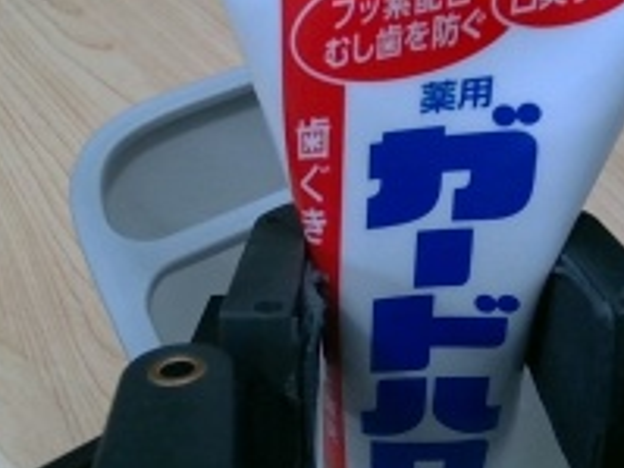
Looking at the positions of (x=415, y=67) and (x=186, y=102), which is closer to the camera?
(x=415, y=67)

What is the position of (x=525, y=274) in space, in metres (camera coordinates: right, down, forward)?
(0.025, 0.005, 0.078)

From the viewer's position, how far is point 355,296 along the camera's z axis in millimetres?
80

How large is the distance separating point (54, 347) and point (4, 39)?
17.1 centimetres

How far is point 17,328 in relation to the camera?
0.798 ft

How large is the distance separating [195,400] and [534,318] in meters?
0.043

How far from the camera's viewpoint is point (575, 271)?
7.7cm

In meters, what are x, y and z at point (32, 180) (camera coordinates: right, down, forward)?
(-0.111, -0.022, 0.281)

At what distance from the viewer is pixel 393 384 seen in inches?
3.38

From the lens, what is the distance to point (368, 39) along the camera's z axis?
0.206 ft

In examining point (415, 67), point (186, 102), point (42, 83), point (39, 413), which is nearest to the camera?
point (415, 67)

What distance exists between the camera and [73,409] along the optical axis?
226 millimetres

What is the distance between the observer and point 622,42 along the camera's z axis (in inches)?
2.43

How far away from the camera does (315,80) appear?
6.6cm

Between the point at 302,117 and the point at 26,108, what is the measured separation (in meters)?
0.269

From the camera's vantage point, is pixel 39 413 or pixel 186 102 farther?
pixel 39 413

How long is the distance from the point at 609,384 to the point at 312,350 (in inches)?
1.26
